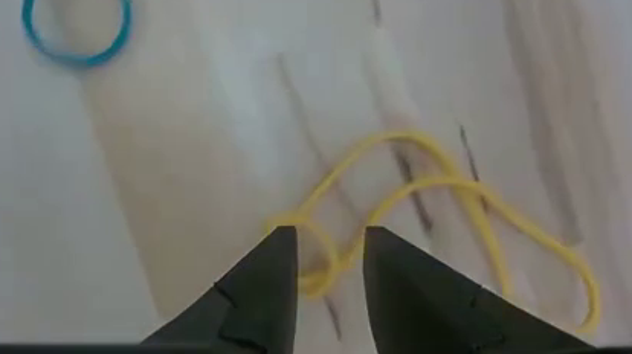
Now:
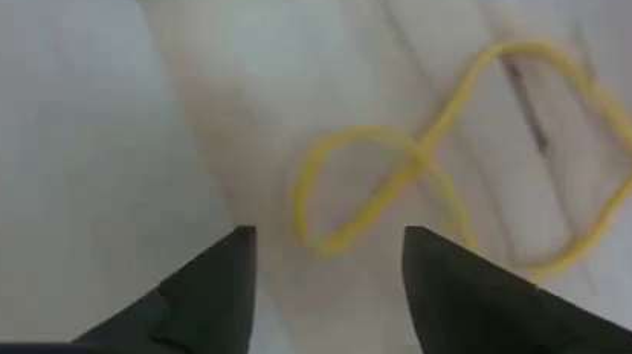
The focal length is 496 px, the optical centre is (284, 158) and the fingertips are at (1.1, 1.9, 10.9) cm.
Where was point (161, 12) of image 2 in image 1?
[99, 94]
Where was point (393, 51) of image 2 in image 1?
[296, 135]
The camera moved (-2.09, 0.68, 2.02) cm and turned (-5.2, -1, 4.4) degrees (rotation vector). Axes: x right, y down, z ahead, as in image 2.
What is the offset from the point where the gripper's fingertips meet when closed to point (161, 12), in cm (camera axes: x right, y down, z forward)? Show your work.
Match in image 1: (99, 94)
Lens distortion: small
Without the rotation = (99, 94) rotated by (5.2, 1, -4.4) degrees = (100, 62)
Parallax in x = 100 - 161 = -61 px
Pixels from centre = 100 - 284 = -184 px
Depth = (focal length * move right - pixels from centre * move ahead) / parallax = (496 * (-2.09) - (-184) * 2.02) / (-61) = (-1036.64 - (-371.68)) / (-61) = -664.96 / (-61) = 10.9 cm
Right of the camera = (x - centre x) * depth / focal length = (161 - 284) * 10.9 / 496 = -2.7 cm
Down from the camera = (y - centre y) * depth / focal length = (12 - 158) * 10.9 / 496 = -3.2 cm
Offset = (right, down, depth) - fingertips = (-2.7, -3.2, 10.9) - (1.1, 1.9, 10.9) = (-3.8, -5.1, 0.0) cm
Would closing now pinch that exact spot? no
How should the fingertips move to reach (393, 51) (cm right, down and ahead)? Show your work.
Match in image 1: (296, 135)
Lens distortion: small
Without the rotation = (296, 135) rotated by (5.2, 1, -4.4) degrees = (301, 88)
Parallax in x = 301 - 393 = -92 px
Pixels from centre = 301 - 284 = 17 px
Depth = (focal length * move right - pixels from centre * move ahead) / parallax = (496 * (-2.09) - 17 * 2.02) / (-92) = (-1036.64 - 34.34) / (-92) = -1070.98 / (-92) = 11.6 cm
Right of the camera = (x - centre x) * depth / focal length = (393 - 284) * 11.6 / 496 = 2.5 cm
Down from the camera = (y - centre y) * depth / focal length = (51 - 158) * 11.6 / 496 = -2.5 cm
Offset = (right, down, depth) - fingertips = (2.5, -2.5, 11.6) - (1.1, 1.9, 10.9) = (1.4, -4.4, 0.7) cm
Would closing now pinch that exact spot? no
